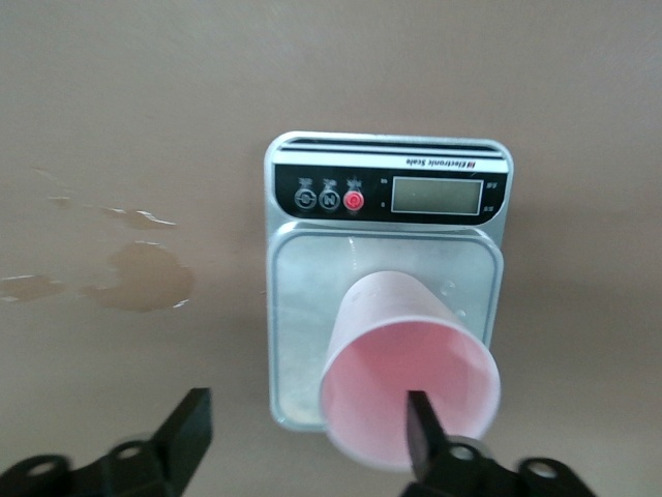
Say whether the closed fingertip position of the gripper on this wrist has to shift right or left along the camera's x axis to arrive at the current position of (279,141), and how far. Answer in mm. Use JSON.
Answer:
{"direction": "left", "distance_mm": 22}

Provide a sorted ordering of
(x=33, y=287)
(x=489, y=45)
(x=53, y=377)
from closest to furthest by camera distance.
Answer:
(x=489, y=45) < (x=33, y=287) < (x=53, y=377)

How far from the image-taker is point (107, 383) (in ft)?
1.02

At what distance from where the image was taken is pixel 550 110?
248 millimetres

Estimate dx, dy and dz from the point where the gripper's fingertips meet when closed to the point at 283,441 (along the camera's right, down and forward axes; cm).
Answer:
(-3.1, 9.4, 16.7)

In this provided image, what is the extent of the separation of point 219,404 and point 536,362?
0.821ft

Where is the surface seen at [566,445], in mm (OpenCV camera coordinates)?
(195, 162, 334)

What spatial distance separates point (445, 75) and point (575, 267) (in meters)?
0.16

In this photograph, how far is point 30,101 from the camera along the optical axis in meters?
0.24

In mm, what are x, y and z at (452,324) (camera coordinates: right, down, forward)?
(53, 32, 180)

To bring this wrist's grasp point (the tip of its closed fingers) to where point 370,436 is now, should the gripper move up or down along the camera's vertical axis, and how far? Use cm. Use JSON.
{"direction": "down", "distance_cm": 2.2}

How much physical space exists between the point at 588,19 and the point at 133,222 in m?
0.31

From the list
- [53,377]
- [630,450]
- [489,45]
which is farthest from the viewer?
[630,450]

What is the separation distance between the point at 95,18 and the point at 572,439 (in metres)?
0.46

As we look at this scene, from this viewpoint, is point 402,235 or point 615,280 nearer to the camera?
point 402,235

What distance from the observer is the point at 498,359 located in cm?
30.8

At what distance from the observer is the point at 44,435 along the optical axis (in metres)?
0.33

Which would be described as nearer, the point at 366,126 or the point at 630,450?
the point at 366,126

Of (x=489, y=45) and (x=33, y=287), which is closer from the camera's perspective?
(x=489, y=45)

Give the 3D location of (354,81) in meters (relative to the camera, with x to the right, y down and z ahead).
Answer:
(0.012, -0.104, 0.241)

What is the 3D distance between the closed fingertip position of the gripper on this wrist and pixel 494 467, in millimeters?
77

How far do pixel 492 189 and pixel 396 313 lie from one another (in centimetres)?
11.8

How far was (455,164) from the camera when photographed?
0.24 m

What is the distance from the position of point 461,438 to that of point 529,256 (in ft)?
0.64

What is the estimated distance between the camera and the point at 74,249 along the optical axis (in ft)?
0.90

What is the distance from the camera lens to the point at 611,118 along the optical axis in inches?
9.81

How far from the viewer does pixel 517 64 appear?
0.784 feet
